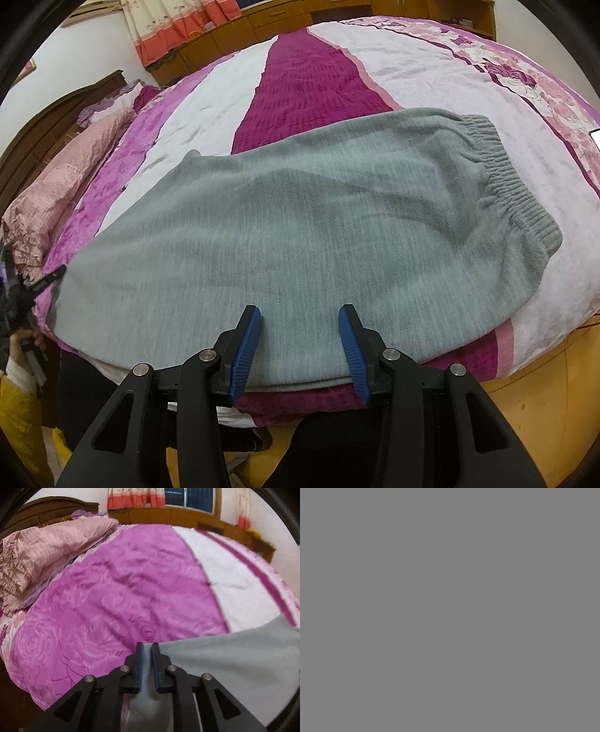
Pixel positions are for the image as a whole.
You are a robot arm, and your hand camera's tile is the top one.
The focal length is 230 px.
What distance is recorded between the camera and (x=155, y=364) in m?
0.12

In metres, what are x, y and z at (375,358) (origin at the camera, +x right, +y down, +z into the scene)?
(0.027, 0.038, 0.072)

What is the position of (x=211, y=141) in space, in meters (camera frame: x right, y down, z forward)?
(-0.116, -0.147, 0.266)

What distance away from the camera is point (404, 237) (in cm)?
12.0

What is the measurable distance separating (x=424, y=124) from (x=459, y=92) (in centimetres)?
14.7

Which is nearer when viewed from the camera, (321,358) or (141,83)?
(321,358)

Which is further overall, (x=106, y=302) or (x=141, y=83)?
(x=141, y=83)

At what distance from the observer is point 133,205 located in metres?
0.23

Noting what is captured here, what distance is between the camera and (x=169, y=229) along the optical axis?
0.597 ft

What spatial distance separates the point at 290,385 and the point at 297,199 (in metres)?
0.11

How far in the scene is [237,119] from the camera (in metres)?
0.27

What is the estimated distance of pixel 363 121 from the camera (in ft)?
0.49

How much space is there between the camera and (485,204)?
9.9 cm

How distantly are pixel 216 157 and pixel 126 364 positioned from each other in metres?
0.20

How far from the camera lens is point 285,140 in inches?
6.84

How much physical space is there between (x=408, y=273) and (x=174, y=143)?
416 mm

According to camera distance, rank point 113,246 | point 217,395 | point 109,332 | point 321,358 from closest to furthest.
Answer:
point 217,395
point 321,358
point 109,332
point 113,246
